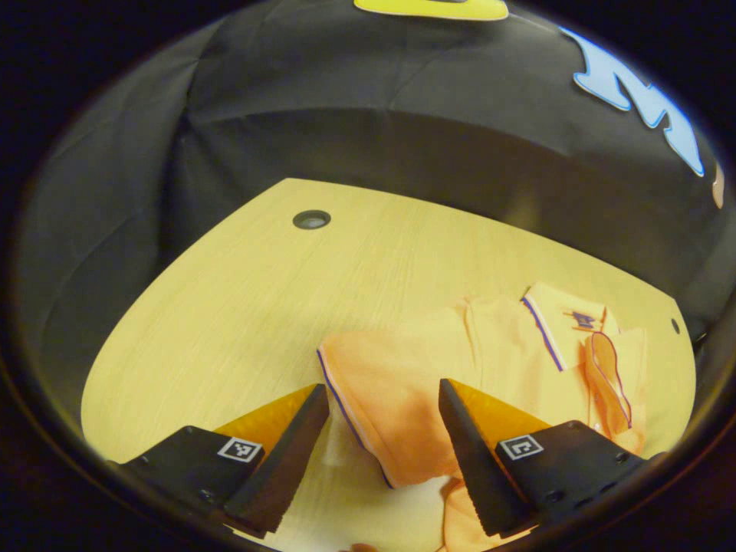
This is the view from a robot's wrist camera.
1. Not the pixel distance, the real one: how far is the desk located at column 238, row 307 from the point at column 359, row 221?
8.8 inches
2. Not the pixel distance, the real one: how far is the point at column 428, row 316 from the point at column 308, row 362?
4.9 inches
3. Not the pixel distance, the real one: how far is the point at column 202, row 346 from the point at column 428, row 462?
8.7 inches
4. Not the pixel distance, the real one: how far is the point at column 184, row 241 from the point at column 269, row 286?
27.6 inches
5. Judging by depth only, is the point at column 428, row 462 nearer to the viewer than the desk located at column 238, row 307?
Yes
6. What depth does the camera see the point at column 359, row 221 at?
14.2 inches
